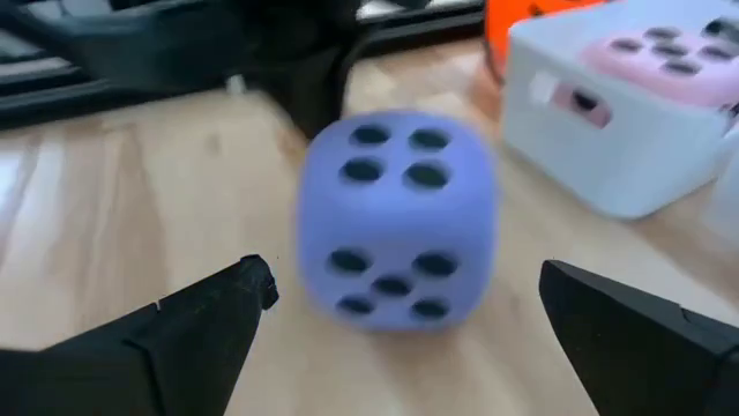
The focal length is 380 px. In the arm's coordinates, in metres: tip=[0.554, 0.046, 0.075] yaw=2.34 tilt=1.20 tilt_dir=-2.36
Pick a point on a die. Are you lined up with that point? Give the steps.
Die: pixel (397, 220)
Spot straight below the gripper: (401, 395)
Error right in the image ≈ -0.001 m
Error up in the image ≈ 0.020 m
Image right, in the arm's axes = (cos(yaw), sin(yaw)) = (cos(2.34), sin(2.34)) = (-0.696, 0.718)
Image up, in the arm's axes = (-sin(yaw), cos(yaw)) = (-0.718, -0.696)
Move = error right × image right + error up × image up = -0.001 × (-0.696, 0.718) + 0.020 × (-0.718, -0.696) = (-0.014, -0.015) m
Target = tip + move = (0.554, 0.046) + (-0.014, -0.015) = (0.540, 0.031) m
Length of the move = √((-0.014)² + (-0.015)²) = 0.021 m
Lined up (within 0.02 m)? 0.021 ≥ 0.02, so no
